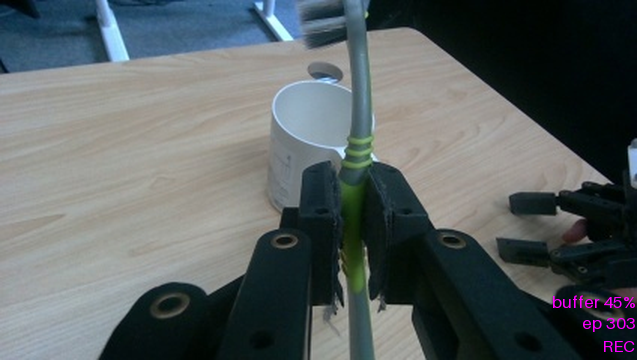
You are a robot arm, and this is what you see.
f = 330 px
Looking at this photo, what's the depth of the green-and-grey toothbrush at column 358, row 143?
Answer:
9.4cm
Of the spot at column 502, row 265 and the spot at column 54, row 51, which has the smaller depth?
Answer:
The spot at column 502, row 265
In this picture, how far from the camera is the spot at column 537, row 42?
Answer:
112.2cm
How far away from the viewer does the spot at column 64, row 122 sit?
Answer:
30.4cm
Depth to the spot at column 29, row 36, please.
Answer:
132.6cm
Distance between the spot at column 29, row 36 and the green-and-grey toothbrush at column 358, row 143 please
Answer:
181.1cm
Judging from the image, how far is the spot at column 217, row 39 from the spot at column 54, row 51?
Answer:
64.8cm
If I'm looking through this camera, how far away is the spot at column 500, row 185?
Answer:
37.1cm
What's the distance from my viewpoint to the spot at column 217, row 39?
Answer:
155.6cm
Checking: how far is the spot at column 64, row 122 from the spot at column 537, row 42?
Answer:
135.8cm
